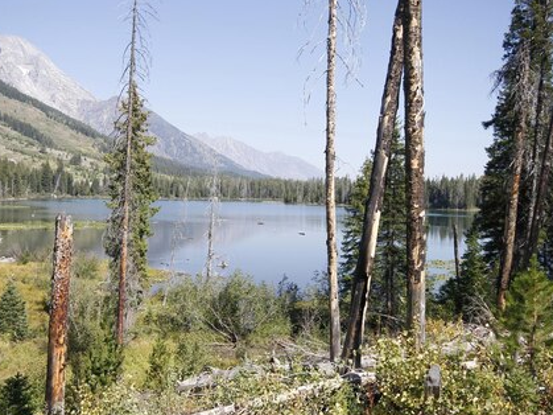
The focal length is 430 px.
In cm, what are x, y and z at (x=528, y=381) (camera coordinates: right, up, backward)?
(306, -213, -583)

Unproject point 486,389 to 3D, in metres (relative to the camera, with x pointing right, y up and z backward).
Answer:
(2.39, -2.09, -5.41)

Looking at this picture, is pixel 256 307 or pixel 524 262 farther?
pixel 256 307

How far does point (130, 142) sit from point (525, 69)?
1371cm

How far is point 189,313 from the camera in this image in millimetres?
24502

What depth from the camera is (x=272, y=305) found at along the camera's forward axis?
81.0 ft

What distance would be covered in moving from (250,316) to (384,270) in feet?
29.0

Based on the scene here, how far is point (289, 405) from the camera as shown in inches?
205

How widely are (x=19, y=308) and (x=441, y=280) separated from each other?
37491mm

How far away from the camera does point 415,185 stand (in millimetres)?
7242

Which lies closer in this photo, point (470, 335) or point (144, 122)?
point (470, 335)

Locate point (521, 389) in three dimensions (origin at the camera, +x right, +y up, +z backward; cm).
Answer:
(294, -220, -575)

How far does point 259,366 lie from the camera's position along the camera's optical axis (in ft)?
24.7

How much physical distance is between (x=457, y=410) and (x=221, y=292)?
2100 cm

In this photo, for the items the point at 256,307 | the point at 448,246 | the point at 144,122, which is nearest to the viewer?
the point at 144,122

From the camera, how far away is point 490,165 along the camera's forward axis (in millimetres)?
23731

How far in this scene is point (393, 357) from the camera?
6448mm

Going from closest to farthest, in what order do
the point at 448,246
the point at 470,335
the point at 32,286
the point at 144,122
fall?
the point at 470,335 < the point at 144,122 < the point at 32,286 < the point at 448,246

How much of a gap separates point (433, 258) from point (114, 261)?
43.5 metres

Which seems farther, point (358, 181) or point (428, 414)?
point (358, 181)

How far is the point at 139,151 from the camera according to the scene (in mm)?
21756

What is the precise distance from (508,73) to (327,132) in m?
9.65

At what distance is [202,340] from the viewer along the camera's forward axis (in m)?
20.7
